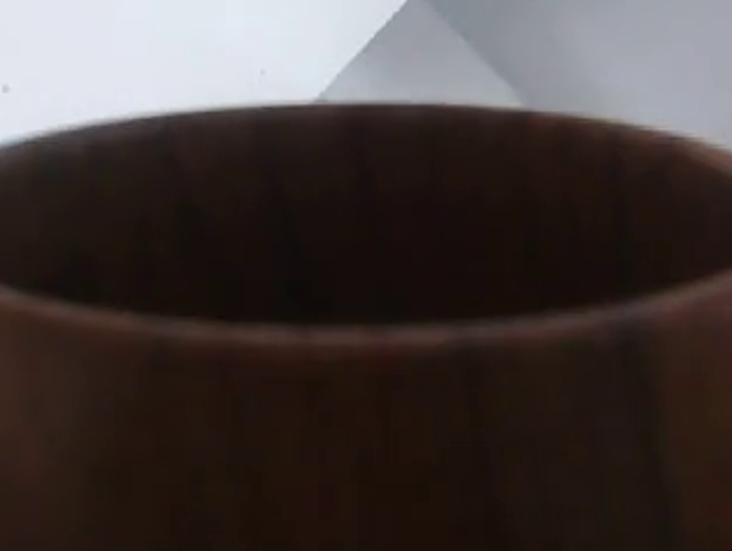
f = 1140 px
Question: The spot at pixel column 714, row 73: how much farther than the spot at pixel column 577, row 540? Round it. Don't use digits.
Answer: nineteen inches

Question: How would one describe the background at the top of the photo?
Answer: The background consists of plain, pale white and grey areas.

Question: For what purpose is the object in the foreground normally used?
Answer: It appears to be a cup or similar container, which is normally used for holding drinks or other contents.

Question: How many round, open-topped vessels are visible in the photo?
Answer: There is one round, open-topped vessel visible.

